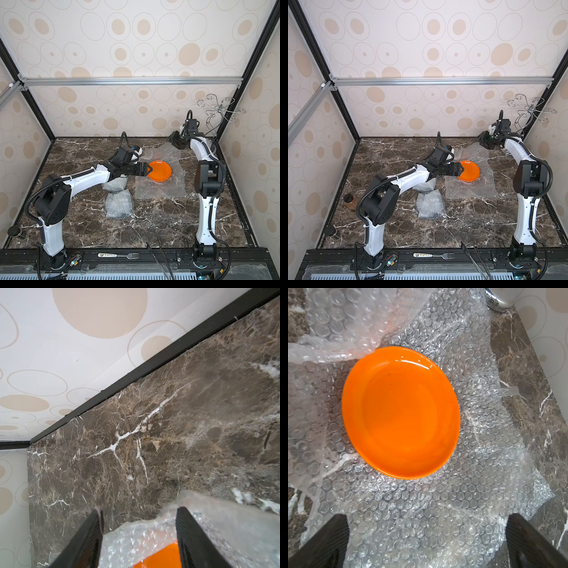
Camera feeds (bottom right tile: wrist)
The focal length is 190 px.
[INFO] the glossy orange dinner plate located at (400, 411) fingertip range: 6.2 in
